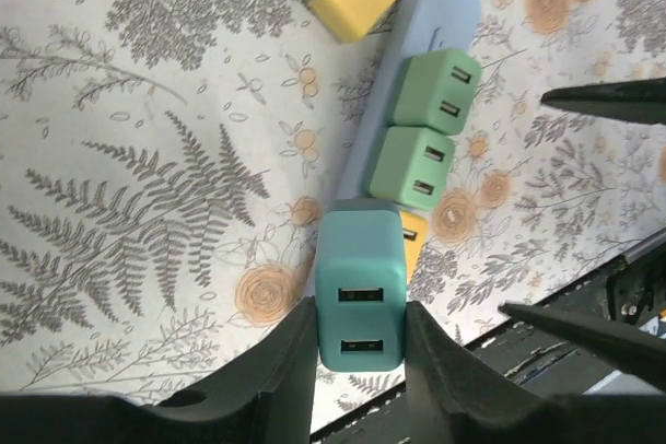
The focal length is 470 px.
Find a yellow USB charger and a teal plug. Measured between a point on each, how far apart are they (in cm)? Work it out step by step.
Yellow USB charger: at (349, 2), depth ≈ 25.1 cm
Teal plug: at (417, 150), depth ≈ 23.8 cm
Gap across the image ≈ 9.0 cm
Depth gap = 25.1 - 23.8 = 1.3 cm
Total distance = √(gap across the image² + depth gap²) = √(9.0² + 1.3²) = 9.1 cm
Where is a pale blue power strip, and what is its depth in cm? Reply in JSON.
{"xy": [436, 19], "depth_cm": 27.5}
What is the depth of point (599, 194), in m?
0.42
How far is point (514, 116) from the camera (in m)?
0.35
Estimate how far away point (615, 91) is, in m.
0.17
